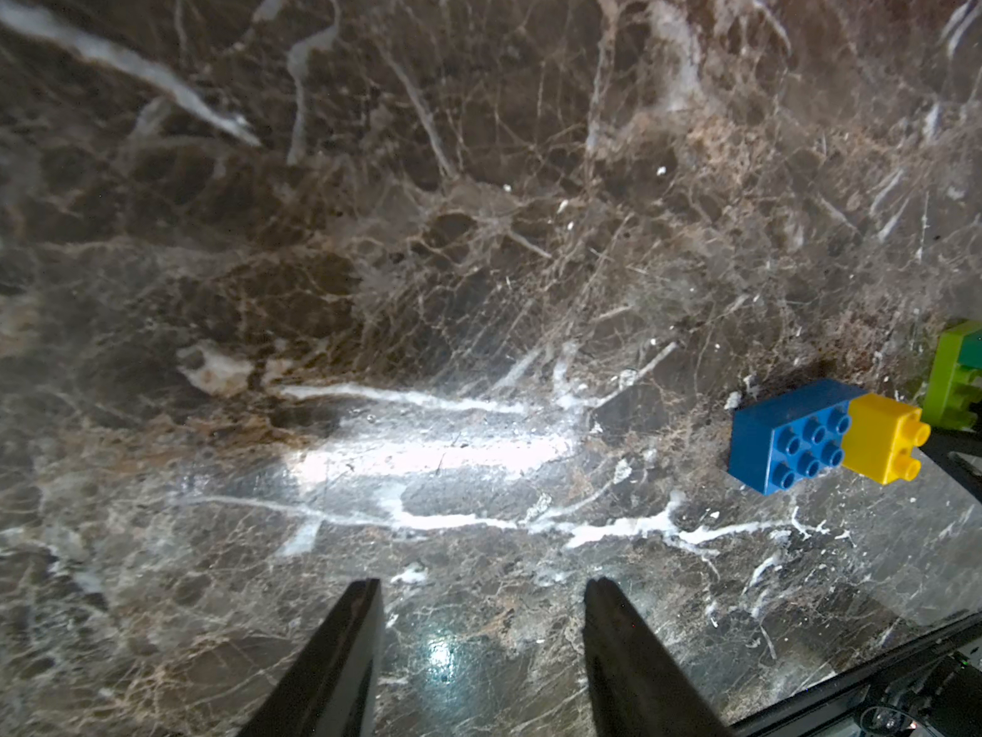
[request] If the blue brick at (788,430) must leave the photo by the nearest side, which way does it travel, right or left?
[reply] Right
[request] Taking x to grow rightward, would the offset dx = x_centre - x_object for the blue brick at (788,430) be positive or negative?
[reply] Negative
